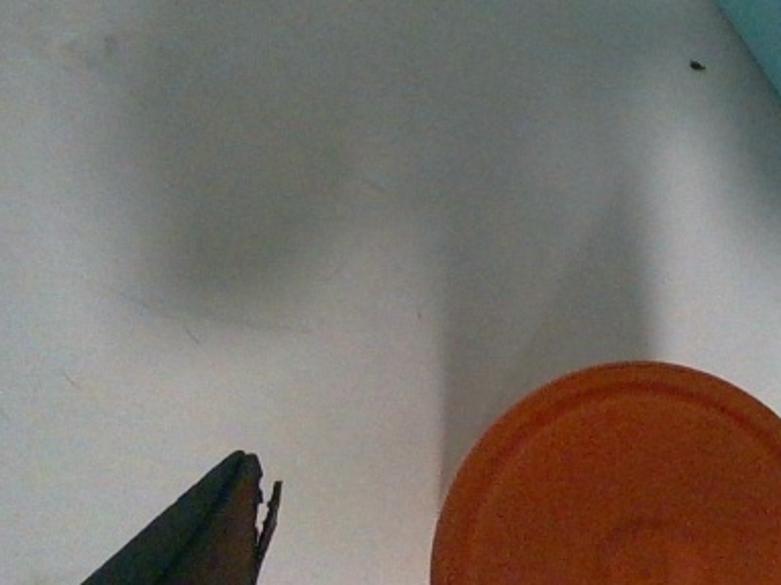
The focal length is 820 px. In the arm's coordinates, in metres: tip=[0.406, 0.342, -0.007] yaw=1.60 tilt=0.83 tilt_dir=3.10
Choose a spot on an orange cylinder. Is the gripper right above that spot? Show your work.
Orange cylinder: pixel (643, 557)
Spot straight below the gripper: (554, 458)
Gap right in the picture ≈ 0.008 m
Gap up in the picture ≈ -0.011 m
Picture right, in the arm's axes = (cos(yaw), sin(yaw)) = (cos(1.60), sin(1.60)) = (-0.029, 1.000)
Picture up, in the arm's axes = (-sin(yaw), cos(yaw)) = (-1.000, -0.029)
Move = gap right × picture right + gap up × picture up = 0.008 × (-0.029, 1.000) + (-0.011) × (-1.000, -0.029) = (0.011, 0.008) m
Goal = tip + move = (0.406, 0.342) + (0.011, 0.008) = (0.417, 0.350) m
Length of the move = √(0.011² + 0.008²) = 0.014 m
Lined up (within 0.02 m)? 0.014 < 0.02, so yes
